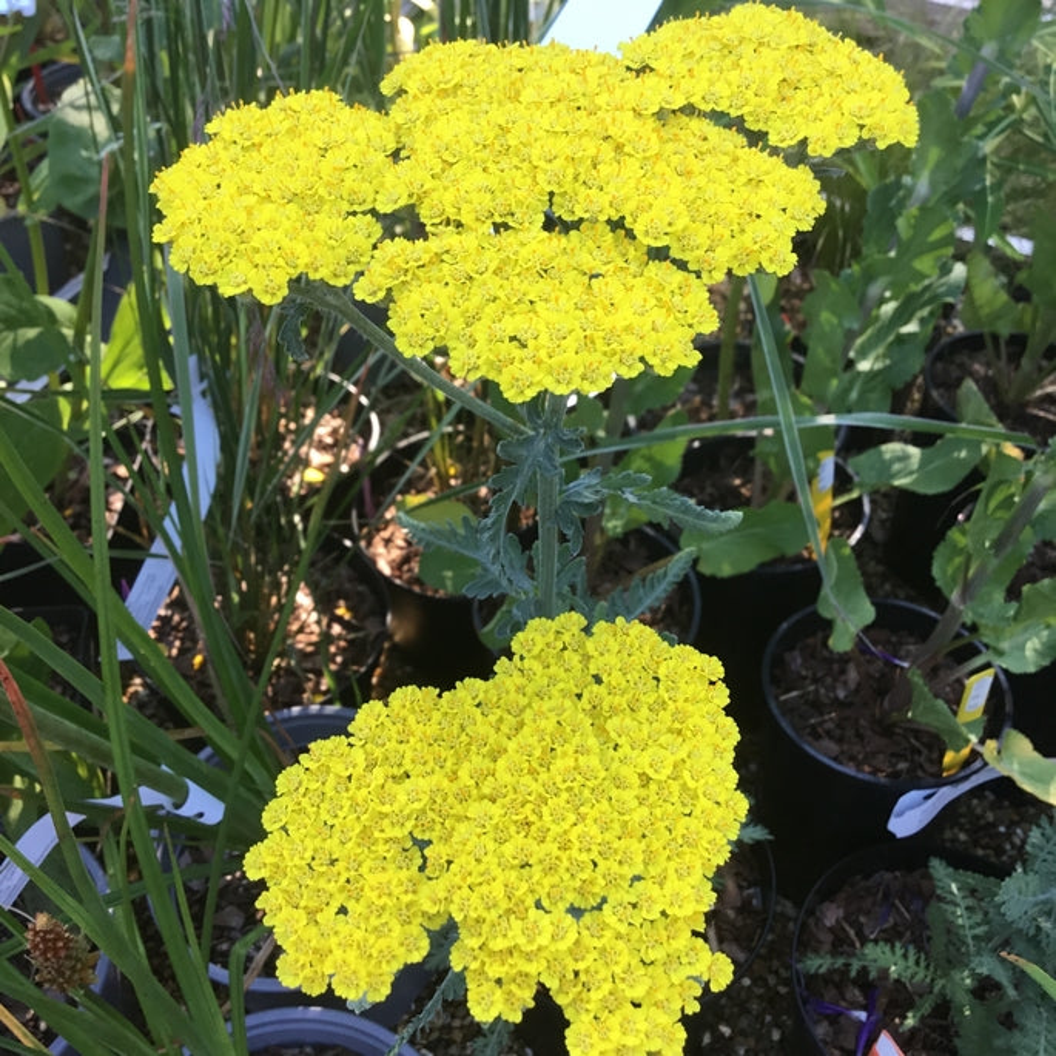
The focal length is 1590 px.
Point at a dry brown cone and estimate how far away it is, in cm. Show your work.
Location: (59, 955)
Opposite edges: (33, 919), (84, 985)
Size in the image = √((84 − 33)² + (985 − 919)²) = 83 px
Real size ≈ 2.0 cm
Distance = focal length × real size / size in the image = 1590 × 2.0 / 83 = 38.3 cm
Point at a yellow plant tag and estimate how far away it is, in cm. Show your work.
Location: (967, 714)
Opposite edges: (948, 776), (985, 668)
Size in the image = √((985 − 948)² + (776 − 668)²) = 114 px
Real size ≈ 3.8 cm
Distance = focal length × real size / size in the image = 1590 × 3.8 / 114 = 53.0 cm
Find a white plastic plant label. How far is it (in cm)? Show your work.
Location: (158, 554)
Opposite edges: (130, 659), (195, 356)
Size in the image = √((195 − 130)² + (659 − 356)²) = 310 px
Real size ≈ 10.3 cm
Distance = focal length × real size / size in the image = 1590 × 10.3 / 310 = 52.8 cm
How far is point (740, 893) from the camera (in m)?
0.583
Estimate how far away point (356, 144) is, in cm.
42.2
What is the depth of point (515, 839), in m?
0.386
